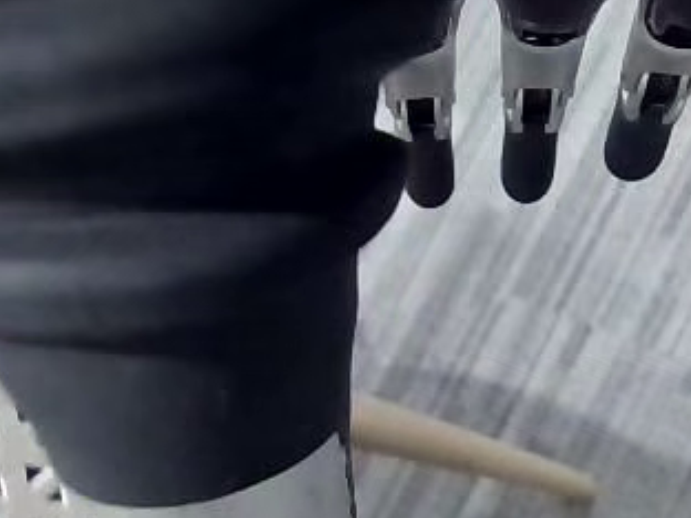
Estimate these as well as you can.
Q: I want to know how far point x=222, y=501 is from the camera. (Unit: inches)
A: It's roughly 7.0 inches from the lens.
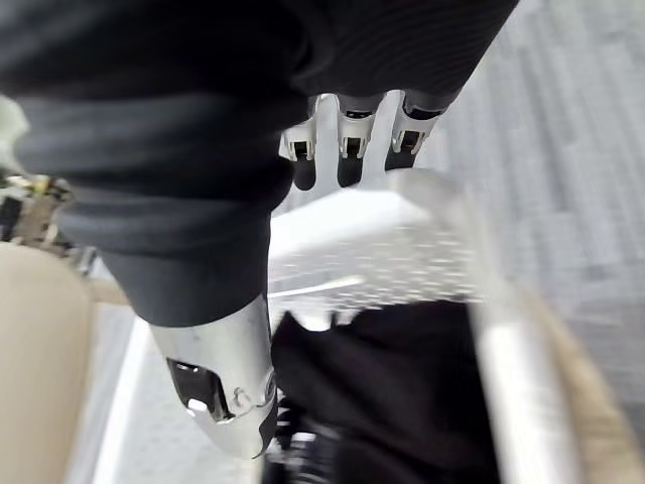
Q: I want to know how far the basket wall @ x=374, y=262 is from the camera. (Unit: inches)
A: It's roughly 6.2 inches from the lens.
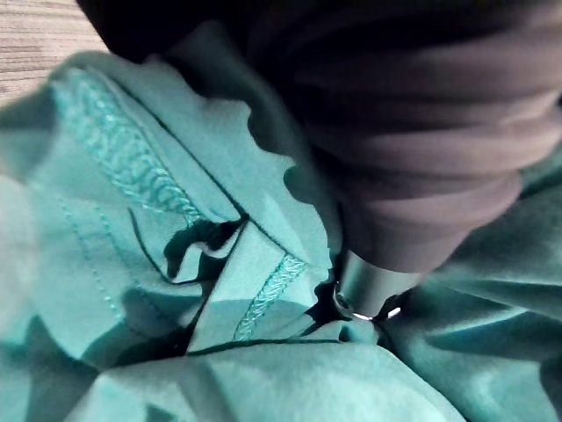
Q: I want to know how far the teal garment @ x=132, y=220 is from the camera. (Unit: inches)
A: It's roughly 2.8 inches from the lens.
